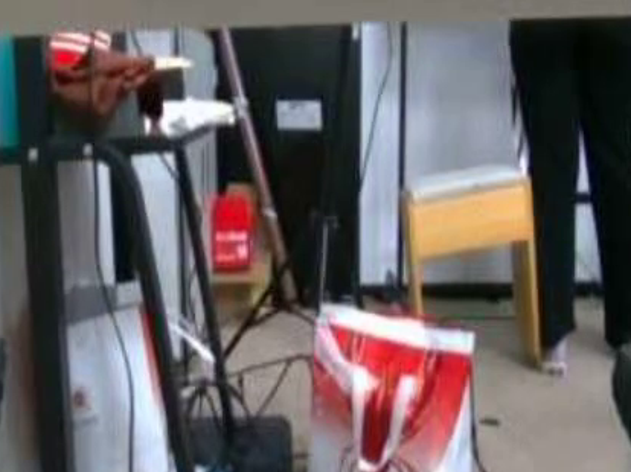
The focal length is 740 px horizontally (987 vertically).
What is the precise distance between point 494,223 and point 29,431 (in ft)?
4.532

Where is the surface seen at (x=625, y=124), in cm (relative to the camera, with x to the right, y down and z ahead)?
(84.3, -22.2, 214.5)

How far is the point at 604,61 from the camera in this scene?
6.897ft

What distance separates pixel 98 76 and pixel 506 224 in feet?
4.545

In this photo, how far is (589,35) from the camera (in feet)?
6.848

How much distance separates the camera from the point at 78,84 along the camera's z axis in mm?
964

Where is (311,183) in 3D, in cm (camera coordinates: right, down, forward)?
(-2.1, -13.8, 279.4)

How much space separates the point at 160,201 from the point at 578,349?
1411 millimetres

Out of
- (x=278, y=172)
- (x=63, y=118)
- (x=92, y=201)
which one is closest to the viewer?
(x=63, y=118)

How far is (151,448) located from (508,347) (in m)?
1.480

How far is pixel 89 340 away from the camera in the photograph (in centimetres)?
107.0

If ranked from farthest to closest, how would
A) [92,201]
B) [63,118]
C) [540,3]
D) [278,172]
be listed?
[278,172]
[92,201]
[63,118]
[540,3]

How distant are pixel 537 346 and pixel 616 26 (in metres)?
0.674

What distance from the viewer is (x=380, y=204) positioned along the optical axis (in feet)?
9.558

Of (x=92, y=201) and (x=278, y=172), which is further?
(x=278, y=172)

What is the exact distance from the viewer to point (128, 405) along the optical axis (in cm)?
109.3

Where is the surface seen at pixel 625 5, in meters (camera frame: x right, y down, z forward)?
(0.279, -0.154, 0.717)

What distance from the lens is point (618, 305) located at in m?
2.254

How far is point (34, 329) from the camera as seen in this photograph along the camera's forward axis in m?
0.971

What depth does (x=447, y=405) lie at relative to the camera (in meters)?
1.261

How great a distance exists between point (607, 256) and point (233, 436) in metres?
1.295
